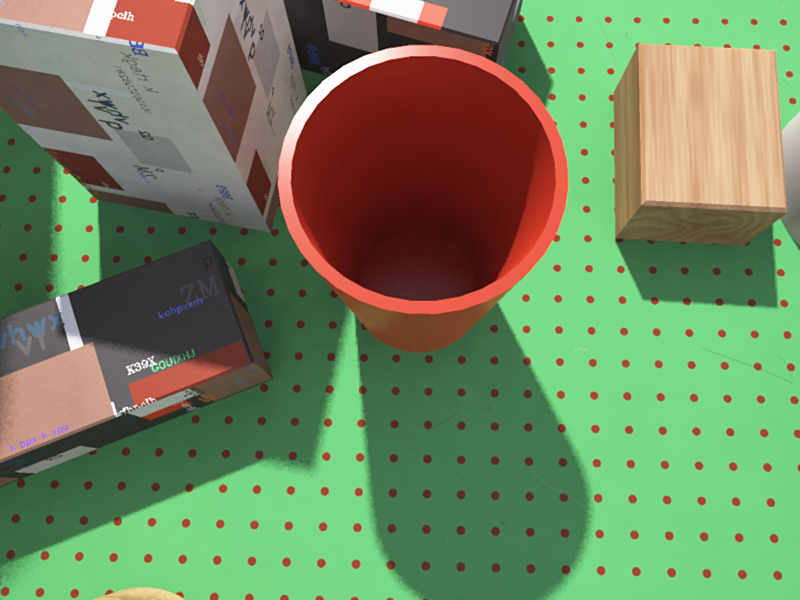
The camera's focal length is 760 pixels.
Say how far the cup @ (422, 189) is from the block @ (698, 145).

0.094 metres

Tell me how far into the scene point (14, 205) sits, measured from the camera.

0.291 metres

Determine the distance from point (291, 552) to point (462, 152).

0.145 metres

